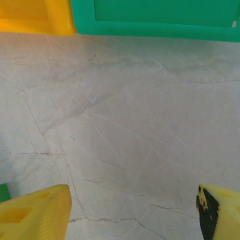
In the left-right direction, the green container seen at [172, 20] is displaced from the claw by 26 mm right.
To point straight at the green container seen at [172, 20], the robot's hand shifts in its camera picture up.
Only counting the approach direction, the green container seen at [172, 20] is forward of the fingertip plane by 74 mm.
